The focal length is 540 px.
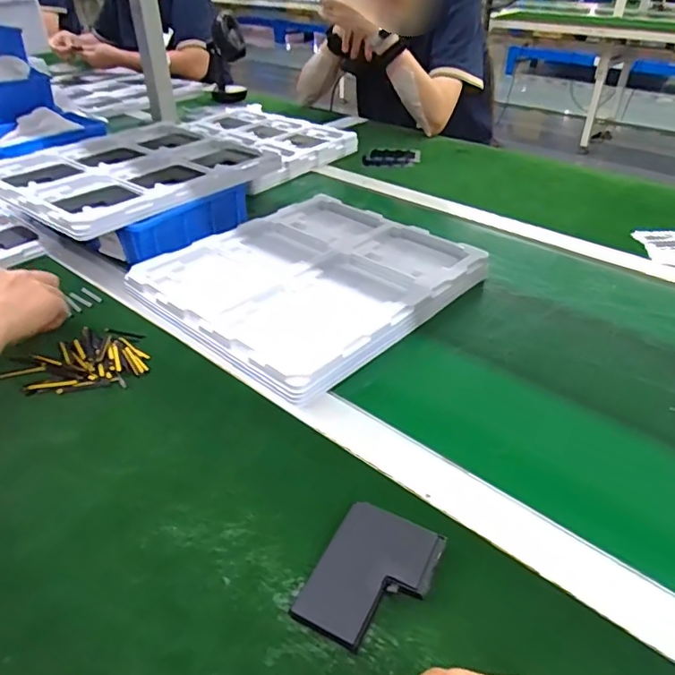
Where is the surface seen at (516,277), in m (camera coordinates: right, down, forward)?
(0.214, -0.072, 0.652)

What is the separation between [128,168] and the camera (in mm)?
690

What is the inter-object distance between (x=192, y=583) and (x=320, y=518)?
0.09 meters

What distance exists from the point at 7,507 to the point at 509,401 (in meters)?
0.41

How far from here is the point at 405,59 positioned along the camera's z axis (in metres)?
0.98

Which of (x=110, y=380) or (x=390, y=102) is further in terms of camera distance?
(x=390, y=102)

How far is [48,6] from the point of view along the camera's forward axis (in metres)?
1.70

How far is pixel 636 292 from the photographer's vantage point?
0.62 meters

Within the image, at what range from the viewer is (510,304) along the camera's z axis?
607mm

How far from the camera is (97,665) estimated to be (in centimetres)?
29.8

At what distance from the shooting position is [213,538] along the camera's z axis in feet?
1.19

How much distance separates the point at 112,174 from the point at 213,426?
15.11 inches

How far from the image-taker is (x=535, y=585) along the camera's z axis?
34.1 centimetres

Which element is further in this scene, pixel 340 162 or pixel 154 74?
pixel 154 74

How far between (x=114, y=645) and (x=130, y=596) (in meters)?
0.03

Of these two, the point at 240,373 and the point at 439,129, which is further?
the point at 439,129

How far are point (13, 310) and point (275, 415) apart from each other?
231 millimetres

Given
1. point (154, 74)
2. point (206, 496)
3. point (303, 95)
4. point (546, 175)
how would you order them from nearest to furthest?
point (206, 496) < point (546, 175) < point (154, 74) < point (303, 95)

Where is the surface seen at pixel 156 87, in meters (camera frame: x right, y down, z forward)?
(-0.351, -0.484, 1.053)

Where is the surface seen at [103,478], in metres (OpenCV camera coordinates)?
(-0.174, 0.105, 0.405)

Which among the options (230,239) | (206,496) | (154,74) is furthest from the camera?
(154,74)

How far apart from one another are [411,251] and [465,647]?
1.434 ft

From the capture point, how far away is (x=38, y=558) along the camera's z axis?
0.34m
